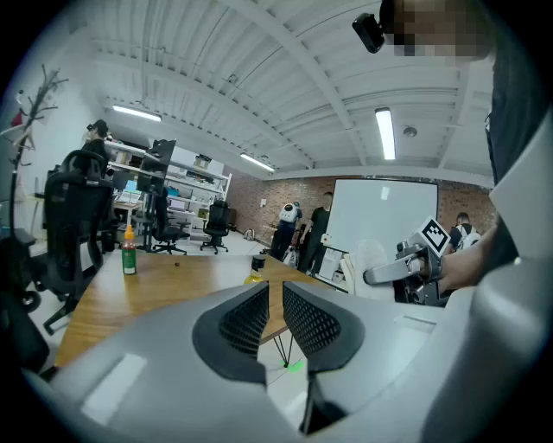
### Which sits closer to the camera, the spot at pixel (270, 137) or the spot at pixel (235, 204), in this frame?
the spot at pixel (270, 137)

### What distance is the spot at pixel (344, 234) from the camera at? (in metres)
1.41 meters

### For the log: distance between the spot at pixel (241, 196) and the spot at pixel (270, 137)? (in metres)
3.99 meters

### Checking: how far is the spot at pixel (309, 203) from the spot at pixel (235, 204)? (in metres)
4.14 meters

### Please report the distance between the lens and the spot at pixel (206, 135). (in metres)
2.92 meters

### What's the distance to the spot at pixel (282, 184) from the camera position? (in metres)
4.58 meters

